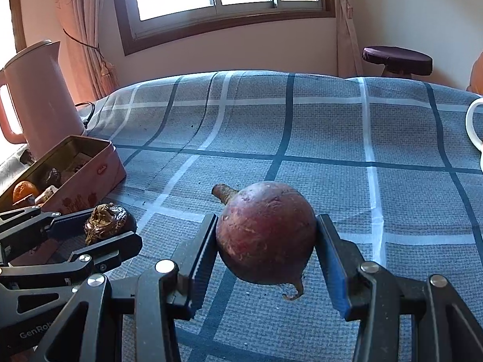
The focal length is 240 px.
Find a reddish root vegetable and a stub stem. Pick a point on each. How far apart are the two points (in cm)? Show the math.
Reddish root vegetable: pixel (267, 226), depth ~ 9.1 cm
Stub stem: pixel (223, 192), depth ~ 12.7 cm
Difference across the image ~ 2.4 cm
Depth difference = 12.7 - 9.1 = 3.6 cm
Straight-line distance = sqrt(difference across the image**2 + depth difference**2) = sqrt(2.4**2 + 3.6**2) = 4.3 cm
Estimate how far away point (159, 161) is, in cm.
29.8
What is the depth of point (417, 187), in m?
0.21
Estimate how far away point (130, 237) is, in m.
0.14
